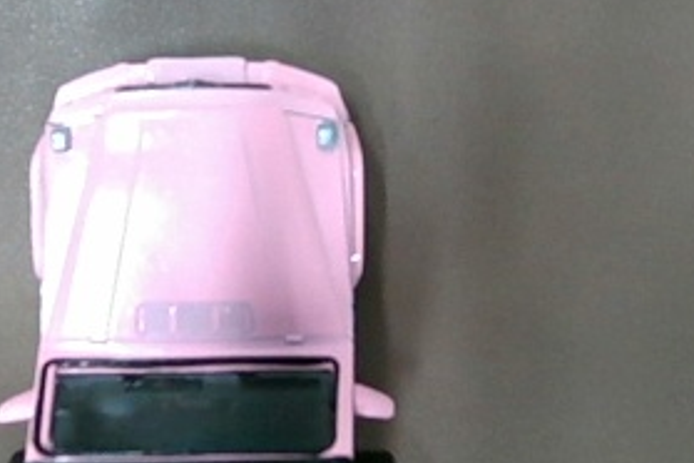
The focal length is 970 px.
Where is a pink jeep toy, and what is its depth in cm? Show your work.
Pixel: (195, 180)
Edges: (185, 60), (195, 458)
Span in the image = √((195 − 185)² + (458 − 60)²) = 398 px
Real span ≈ 6.0 cm
Distance = focal length × real span / span in the image = 970 × 6.0 / 398 = 14.6 cm
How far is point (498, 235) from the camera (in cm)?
16.6
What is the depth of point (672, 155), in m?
0.16
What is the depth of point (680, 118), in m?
0.16
